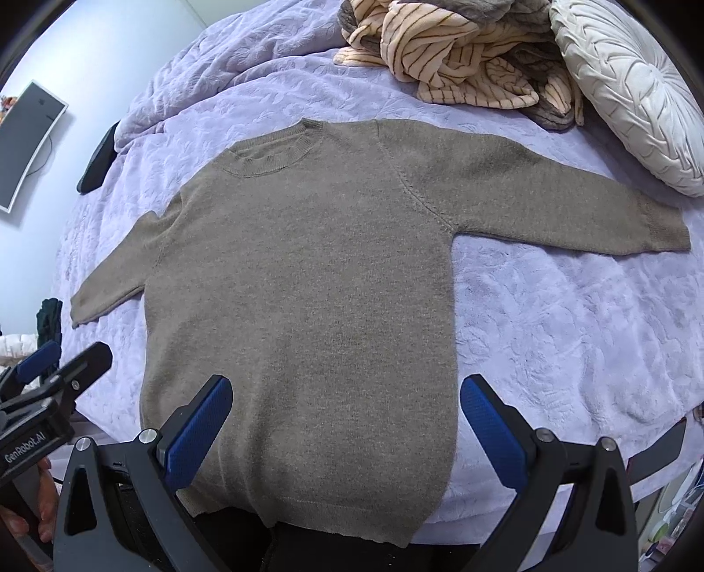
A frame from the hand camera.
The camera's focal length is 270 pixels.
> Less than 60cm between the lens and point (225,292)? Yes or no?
Yes.
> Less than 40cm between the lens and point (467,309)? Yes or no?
Yes.
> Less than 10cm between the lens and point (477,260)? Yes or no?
No.
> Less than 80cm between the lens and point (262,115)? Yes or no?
Yes.
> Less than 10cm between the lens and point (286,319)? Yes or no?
No.
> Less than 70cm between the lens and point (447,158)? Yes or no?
Yes.
